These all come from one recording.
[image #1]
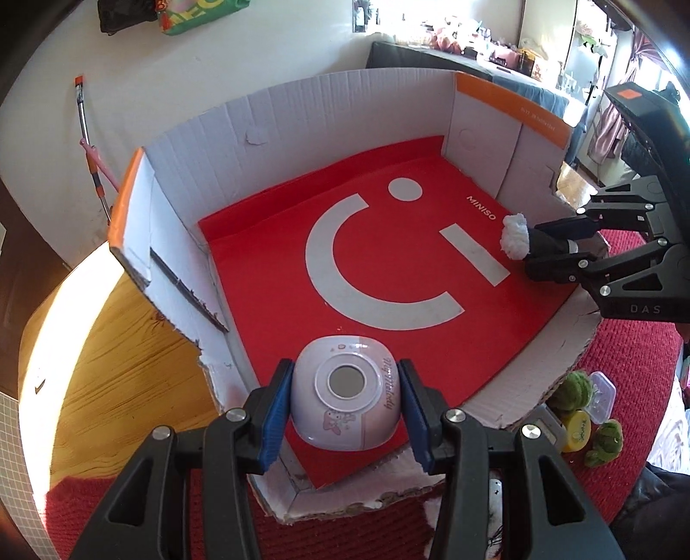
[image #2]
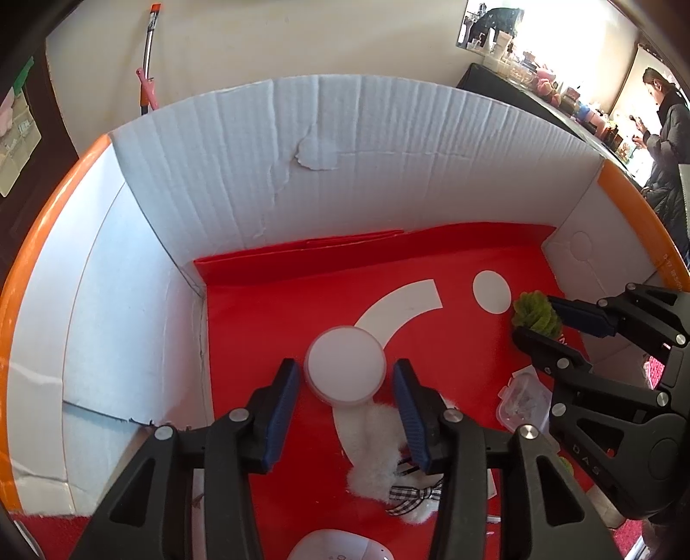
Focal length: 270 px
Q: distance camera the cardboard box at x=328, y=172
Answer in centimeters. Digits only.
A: 10.4
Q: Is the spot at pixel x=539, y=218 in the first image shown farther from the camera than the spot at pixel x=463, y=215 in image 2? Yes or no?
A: Yes.
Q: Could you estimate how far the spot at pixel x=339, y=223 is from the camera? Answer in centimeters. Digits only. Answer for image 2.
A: 12.9
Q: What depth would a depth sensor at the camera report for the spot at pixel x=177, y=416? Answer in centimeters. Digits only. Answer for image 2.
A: 8.6
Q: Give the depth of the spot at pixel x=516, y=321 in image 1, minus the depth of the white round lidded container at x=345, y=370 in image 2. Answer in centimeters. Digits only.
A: 3.7
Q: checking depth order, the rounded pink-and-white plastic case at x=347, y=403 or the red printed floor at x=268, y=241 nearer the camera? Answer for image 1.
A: rounded pink-and-white plastic case
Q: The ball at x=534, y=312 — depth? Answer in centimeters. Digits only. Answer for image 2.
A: 12.5
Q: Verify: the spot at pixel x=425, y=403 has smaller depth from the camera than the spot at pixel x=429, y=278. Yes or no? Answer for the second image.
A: Yes.
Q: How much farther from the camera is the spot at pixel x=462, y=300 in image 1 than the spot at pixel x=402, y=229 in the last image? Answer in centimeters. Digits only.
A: 2.3
